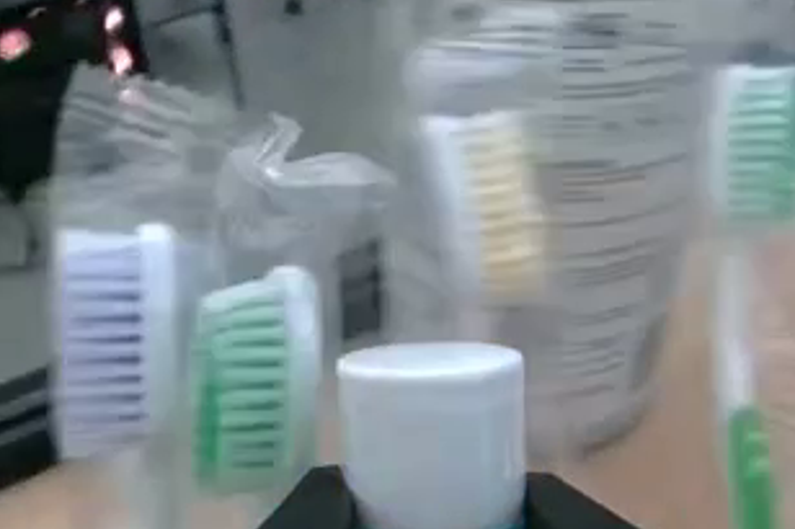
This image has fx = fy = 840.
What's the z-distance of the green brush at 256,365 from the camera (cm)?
10.3 cm.
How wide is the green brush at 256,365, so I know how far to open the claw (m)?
It's about 0.015 m across.
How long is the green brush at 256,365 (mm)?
close to 27 mm
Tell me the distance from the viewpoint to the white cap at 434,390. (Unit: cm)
Roughly 9.3 cm.
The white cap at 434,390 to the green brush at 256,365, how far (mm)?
Around 23 mm, point to point.
